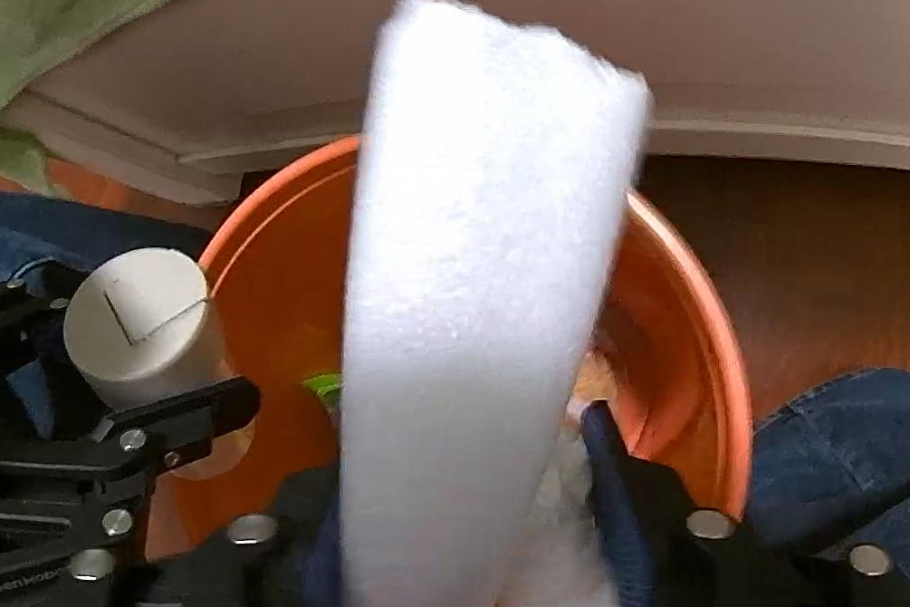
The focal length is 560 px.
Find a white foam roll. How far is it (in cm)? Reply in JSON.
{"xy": [503, 141], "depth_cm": 6.8}
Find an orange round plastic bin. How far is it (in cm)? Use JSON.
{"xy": [273, 264], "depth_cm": 24.9}
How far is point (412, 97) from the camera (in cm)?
6.6
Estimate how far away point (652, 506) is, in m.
0.089
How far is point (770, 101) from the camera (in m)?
0.278
